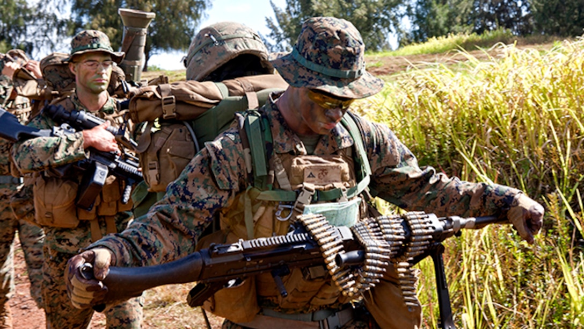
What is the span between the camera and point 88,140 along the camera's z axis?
4332 millimetres

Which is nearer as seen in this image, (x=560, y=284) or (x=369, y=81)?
(x=369, y=81)

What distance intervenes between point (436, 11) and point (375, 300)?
34.7 metres

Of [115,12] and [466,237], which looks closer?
[466,237]

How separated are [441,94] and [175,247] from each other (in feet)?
13.2

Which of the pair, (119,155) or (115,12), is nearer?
(119,155)

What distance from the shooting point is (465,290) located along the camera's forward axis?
432 centimetres

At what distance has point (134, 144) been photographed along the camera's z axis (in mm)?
4016

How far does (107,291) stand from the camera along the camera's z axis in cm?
209

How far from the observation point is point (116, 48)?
27.8m

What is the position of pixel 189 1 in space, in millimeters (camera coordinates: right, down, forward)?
(-5529, -8809, 33844)

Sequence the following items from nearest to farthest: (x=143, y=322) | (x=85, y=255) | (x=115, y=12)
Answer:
(x=85, y=255), (x=143, y=322), (x=115, y=12)

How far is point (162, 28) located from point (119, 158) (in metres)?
28.9

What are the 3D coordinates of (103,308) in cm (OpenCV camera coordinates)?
(-66, 50, 219)

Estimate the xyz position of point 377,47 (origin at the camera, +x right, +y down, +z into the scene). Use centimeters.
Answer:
(470, -648, 3456)

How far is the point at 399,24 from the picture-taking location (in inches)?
1439

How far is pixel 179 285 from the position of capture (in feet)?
20.8

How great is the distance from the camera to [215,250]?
2320mm

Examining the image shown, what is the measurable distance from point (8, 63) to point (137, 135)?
120 inches

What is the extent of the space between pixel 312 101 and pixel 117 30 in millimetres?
29868

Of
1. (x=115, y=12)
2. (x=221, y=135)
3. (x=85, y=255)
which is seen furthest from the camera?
(x=115, y=12)

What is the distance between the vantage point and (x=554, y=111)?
5.04 m

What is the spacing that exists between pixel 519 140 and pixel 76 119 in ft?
11.5
